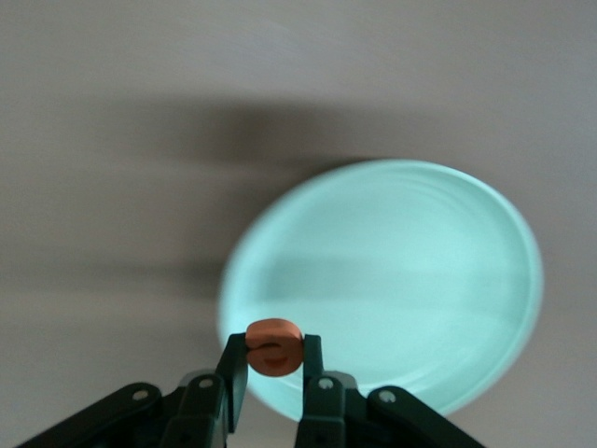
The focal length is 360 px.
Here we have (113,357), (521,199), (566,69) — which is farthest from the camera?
(113,357)

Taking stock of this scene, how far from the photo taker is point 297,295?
238 mm

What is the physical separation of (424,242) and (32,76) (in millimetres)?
243

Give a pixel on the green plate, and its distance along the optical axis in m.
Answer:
(401, 271), 0.239 m

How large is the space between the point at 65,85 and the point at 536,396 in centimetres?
39.9

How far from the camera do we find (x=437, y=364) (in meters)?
0.262

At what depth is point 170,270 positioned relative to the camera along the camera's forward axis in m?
0.234

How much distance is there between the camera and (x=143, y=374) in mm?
262

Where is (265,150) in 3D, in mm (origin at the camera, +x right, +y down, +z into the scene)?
(-21, -43, 210)

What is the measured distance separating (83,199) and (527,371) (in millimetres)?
343

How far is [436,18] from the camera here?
190 mm

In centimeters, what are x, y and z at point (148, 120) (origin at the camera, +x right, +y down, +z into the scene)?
(-8.5, -5.8, 20.0)

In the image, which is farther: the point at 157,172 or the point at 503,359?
the point at 503,359

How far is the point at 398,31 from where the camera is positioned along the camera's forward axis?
7.55 inches

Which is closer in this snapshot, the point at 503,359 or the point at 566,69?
the point at 566,69

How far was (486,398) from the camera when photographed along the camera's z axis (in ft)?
0.953

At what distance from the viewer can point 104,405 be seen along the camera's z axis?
106 millimetres

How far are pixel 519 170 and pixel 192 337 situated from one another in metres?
0.242
